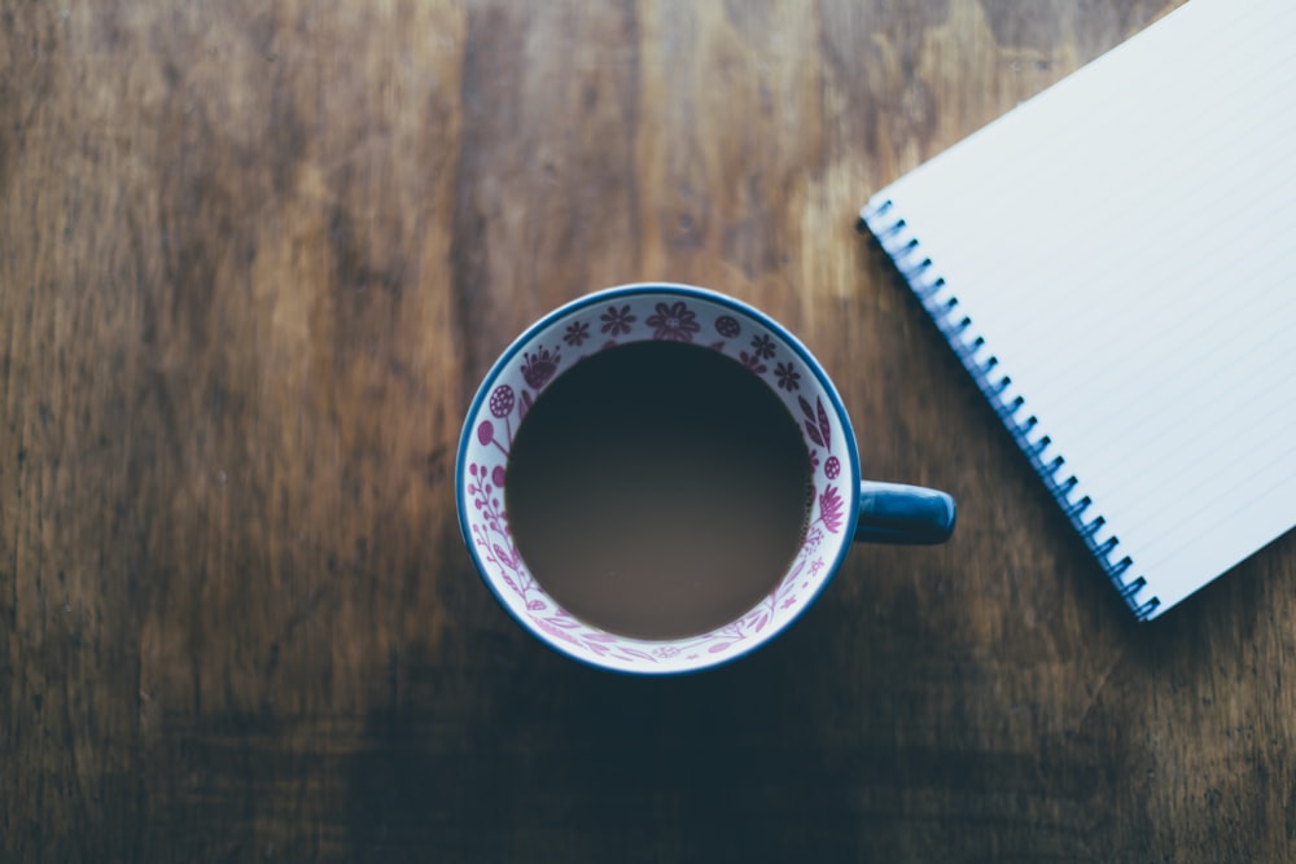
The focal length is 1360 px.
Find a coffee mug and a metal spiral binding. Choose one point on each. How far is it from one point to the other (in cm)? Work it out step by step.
Coffee mug: at (778, 373), depth ≈ 34.4 cm
Metal spiral binding: at (1003, 398), depth ≈ 36.9 cm
Difference across the image ≈ 6.4 cm
Depth difference = 36.9 - 34.4 = 2.5 cm
Straight-line distance = √(difference across the image² + depth difference²) = √(6.4² + 2.5²) = 6.9 cm
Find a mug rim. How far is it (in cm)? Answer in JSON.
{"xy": [653, 290], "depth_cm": 32.8}
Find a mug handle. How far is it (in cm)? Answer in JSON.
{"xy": [903, 514], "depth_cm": 33.1}
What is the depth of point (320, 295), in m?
0.376
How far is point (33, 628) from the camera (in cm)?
37.2
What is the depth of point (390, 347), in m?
0.374
